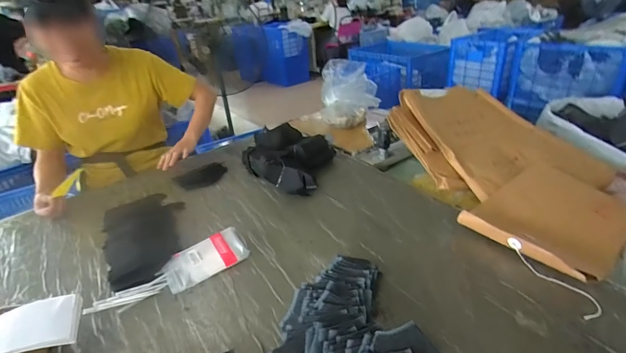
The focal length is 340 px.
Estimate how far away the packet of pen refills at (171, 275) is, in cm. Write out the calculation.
Edges: (84, 315), (238, 235)
Physical span: about 36.8 cm
Span in the image = sqrt((238 - 84)^2 + (315 - 235)^2) = 174 px
Distance from the camera = focal length * physical span / span in the image = 340 * 36.8 / 174 = 71.9 cm
